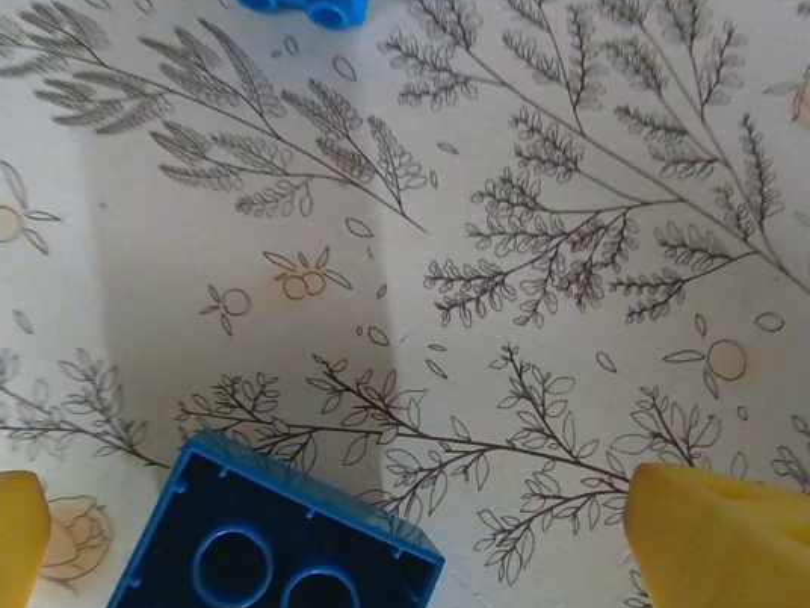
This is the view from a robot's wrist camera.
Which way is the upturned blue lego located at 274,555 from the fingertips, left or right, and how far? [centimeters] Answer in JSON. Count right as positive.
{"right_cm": -1.1}
